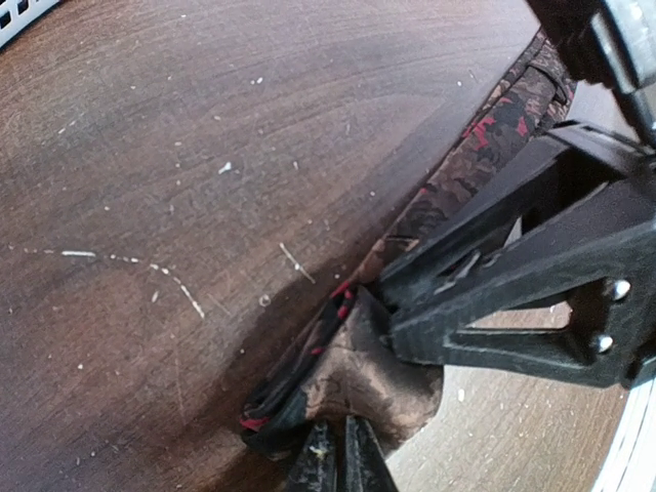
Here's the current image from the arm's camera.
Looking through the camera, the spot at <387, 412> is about 3 inches away.
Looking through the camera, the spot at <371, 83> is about 6 inches away.
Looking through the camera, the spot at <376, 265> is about 5 inches away.
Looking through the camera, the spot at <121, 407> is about 3 inches away.
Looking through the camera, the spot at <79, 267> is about 4 inches away.
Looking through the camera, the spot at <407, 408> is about 4 inches away.
